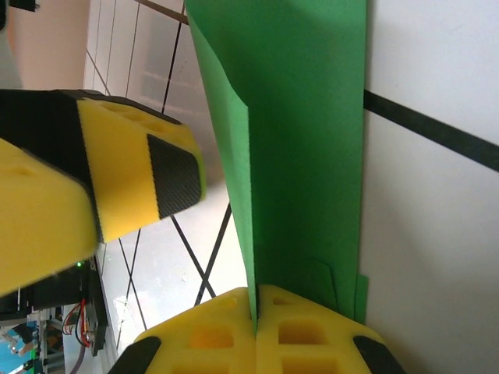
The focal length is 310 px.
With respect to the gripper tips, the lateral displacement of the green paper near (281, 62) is 8 mm to the right.
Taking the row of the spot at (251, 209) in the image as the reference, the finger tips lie below it.
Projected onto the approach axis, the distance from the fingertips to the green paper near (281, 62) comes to 33 mm.
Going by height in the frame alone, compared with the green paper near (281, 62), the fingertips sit lower.
